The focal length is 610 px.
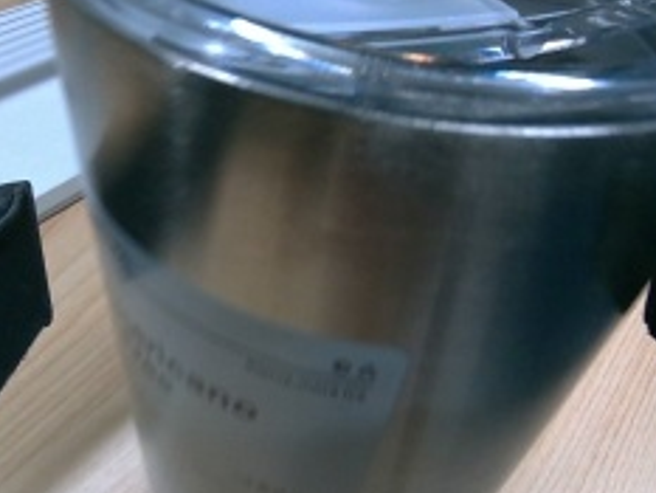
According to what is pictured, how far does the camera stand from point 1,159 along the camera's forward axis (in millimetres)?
262

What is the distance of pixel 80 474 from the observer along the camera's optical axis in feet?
0.602

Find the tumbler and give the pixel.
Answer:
[384,232]

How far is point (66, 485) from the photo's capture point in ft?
0.594

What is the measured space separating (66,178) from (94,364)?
9.1cm

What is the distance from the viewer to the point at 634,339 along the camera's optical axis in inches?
9.71

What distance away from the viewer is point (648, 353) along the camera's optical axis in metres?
0.243

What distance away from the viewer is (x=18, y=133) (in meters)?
0.275

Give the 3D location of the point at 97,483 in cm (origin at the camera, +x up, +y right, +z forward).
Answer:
(-7.0, -6.9, 18.3)

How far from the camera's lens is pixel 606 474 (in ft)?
0.672

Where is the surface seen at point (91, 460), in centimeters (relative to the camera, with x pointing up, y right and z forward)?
(-6.5, -7.3, 18.7)

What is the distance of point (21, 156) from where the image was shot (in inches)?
10.42
